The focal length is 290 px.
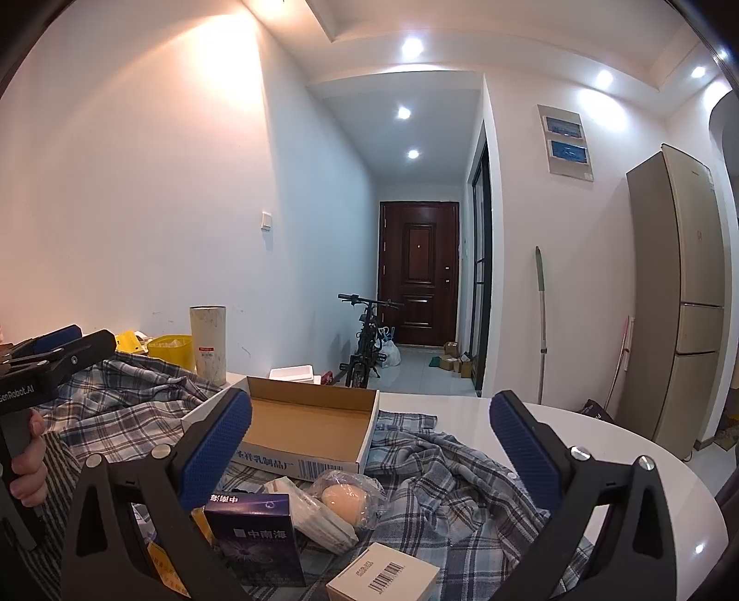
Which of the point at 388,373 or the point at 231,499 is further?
the point at 388,373

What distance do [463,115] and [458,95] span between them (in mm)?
316

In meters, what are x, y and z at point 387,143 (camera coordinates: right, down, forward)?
(0.208, -1.788, 2.703)

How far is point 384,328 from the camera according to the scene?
319.4 centimetres

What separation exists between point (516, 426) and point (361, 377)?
197.2cm

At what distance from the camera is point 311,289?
2.066 m

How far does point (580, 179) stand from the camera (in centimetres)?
119.7

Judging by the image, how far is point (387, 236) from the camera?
4.218 meters

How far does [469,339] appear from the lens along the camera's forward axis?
3.133 metres

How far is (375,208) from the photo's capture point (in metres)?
3.984

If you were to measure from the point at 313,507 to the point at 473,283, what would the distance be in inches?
126.81

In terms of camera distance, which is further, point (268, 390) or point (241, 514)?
point (268, 390)

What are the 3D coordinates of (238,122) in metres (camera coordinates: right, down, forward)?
(-0.623, -0.891, 1.037)

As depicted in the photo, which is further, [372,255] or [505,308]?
[372,255]

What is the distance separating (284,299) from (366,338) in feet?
3.540

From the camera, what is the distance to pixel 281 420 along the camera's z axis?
39.8 cm

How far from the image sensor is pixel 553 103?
45.90 inches
